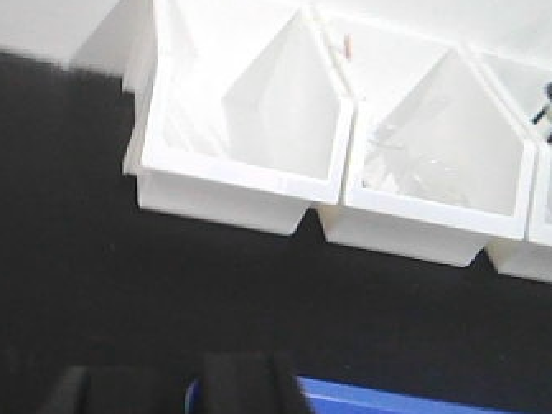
Input: Could you check which is nearer to the camera, pixel column 457, row 246 or pixel column 422, row 75?
Output: pixel column 457, row 246
Input: Where along the depth axis is pixel column 163, row 190, counting from the camera?
Output: 61.2 centimeters
Input: Where along the depth axis is pixel column 383, row 366, counting from the camera?
Output: 57.7 centimeters
Input: What distance separates pixel column 37, row 307 from the camera?
Output: 50.1 centimeters
Input: What's the depth of pixel column 407, row 348 in this frame?
Output: 60.2 centimeters
